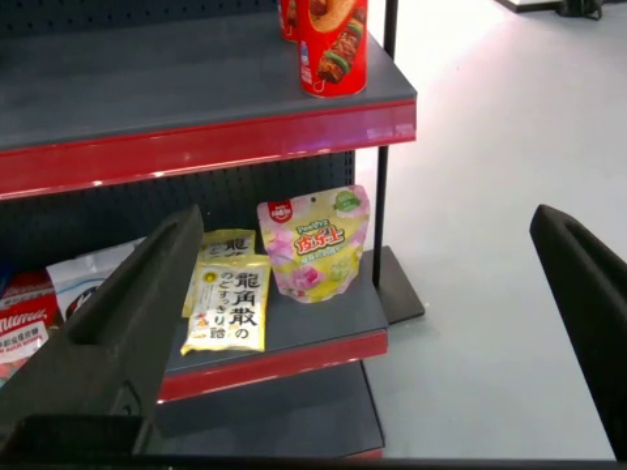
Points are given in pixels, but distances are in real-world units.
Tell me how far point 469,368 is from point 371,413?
0.360 metres

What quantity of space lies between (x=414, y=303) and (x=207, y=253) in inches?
28.94

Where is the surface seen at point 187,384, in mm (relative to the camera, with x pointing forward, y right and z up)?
(694, -197, -237)

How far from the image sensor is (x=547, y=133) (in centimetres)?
202.2

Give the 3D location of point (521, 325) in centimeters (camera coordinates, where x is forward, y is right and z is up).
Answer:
(131.6, 65.2, -28.3)

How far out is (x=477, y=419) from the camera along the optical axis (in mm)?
1122

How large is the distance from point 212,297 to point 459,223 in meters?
1.145

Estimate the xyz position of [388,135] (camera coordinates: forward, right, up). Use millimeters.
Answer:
(418, 74, 97)

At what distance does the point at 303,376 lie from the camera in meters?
1.106

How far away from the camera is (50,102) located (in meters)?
0.435

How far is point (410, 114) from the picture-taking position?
0.415 m

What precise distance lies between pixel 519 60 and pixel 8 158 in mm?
2769

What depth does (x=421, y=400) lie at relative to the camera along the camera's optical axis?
3.802ft

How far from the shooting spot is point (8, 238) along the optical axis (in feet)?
2.660

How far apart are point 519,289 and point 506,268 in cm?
9.2

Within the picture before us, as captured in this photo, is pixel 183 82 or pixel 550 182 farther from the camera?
pixel 550 182

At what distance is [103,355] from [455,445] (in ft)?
3.914

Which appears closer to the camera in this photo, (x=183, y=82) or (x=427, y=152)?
(x=183, y=82)

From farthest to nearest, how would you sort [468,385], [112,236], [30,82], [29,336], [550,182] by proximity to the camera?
1. [550,182]
2. [468,385]
3. [112,236]
4. [29,336]
5. [30,82]

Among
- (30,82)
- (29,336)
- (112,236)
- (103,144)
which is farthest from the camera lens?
(112,236)

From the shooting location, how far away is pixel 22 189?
15.18 inches

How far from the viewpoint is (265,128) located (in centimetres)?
39.6
